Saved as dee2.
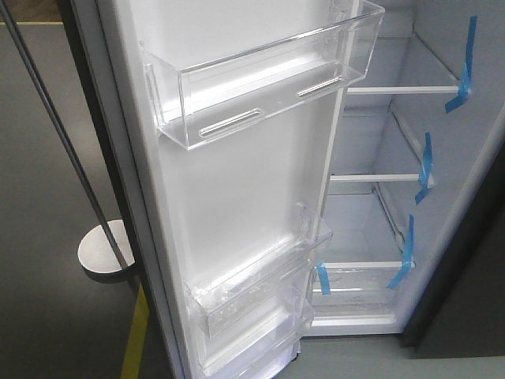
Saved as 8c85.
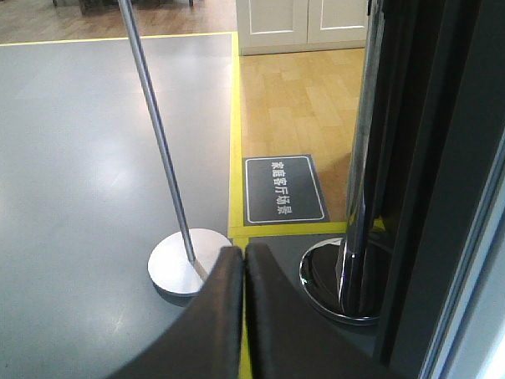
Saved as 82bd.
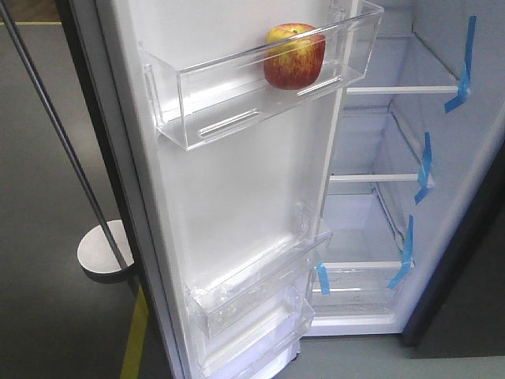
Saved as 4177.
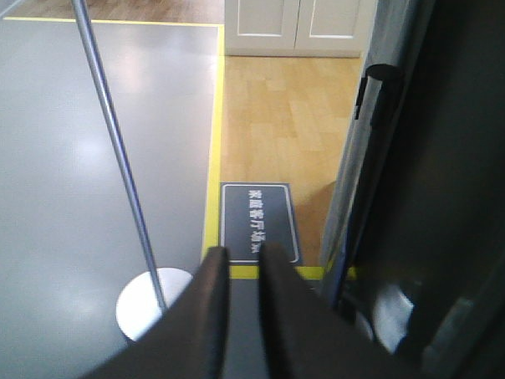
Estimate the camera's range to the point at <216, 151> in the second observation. Approximately 1.86 meters.
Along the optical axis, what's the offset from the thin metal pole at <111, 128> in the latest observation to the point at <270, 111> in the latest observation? The point at <270, 111> in the latest observation sits 1.43 meters further back.
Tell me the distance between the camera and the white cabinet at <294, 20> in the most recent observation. Somewhere near 2.65 meters.
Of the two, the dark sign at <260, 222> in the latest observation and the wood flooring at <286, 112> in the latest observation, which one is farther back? Probably the wood flooring.
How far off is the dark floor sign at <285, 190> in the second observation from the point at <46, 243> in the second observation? It comes to 0.88 meters.
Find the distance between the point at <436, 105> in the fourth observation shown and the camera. It's 0.85 meters away.
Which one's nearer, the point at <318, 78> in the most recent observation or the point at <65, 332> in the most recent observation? The point at <65, 332> in the most recent observation.
